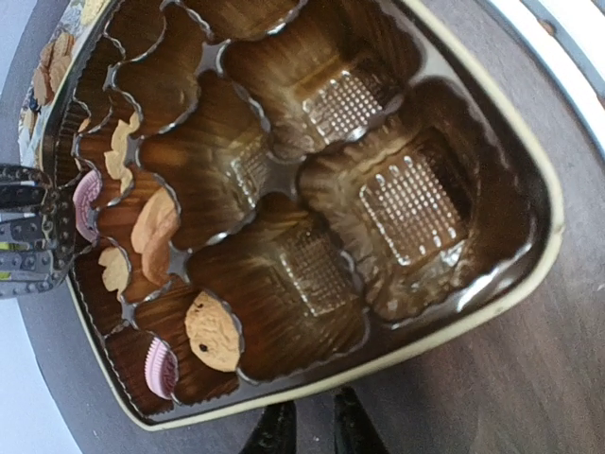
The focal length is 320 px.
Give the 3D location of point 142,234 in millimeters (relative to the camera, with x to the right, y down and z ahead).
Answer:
(-68, -1, 117)

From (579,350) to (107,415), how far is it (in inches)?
15.59

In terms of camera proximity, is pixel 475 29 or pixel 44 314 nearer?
pixel 475 29

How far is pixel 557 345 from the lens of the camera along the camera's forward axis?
9.0 cm

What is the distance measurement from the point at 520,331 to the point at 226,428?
0.562 feet

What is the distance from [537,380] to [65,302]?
38.8 centimetres

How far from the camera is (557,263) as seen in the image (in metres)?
0.089

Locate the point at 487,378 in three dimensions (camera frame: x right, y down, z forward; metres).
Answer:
(0.069, 0.055, 0.103)

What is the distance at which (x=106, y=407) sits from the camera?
25.5cm

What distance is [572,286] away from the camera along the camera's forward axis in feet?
0.285

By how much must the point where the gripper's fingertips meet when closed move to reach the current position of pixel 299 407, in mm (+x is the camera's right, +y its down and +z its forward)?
(-7, 32, 50)

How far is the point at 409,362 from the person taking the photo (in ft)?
0.383

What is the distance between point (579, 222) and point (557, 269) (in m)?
0.018

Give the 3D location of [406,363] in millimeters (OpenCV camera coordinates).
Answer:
(38, 51, 117)

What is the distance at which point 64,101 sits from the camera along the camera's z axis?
133 millimetres

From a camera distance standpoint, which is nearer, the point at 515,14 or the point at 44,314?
the point at 515,14

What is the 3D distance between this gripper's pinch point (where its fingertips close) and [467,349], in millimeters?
61

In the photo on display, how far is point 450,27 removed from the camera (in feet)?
0.314

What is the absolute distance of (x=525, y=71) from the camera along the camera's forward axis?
0.283 feet

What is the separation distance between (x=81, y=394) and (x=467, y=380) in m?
0.413

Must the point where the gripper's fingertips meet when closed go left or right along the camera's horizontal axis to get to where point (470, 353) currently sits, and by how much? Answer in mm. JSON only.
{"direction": "right", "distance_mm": 60}

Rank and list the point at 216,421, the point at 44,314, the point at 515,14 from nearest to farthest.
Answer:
1. the point at 515,14
2. the point at 216,421
3. the point at 44,314

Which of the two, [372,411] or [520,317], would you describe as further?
[372,411]

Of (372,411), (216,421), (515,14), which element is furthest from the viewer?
(216,421)

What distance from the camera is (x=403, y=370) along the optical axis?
0.118 metres

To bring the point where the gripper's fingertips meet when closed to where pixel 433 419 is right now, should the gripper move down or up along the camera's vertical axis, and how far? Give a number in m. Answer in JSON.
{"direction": "down", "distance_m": 0.025}

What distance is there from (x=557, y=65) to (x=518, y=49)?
1.6cm
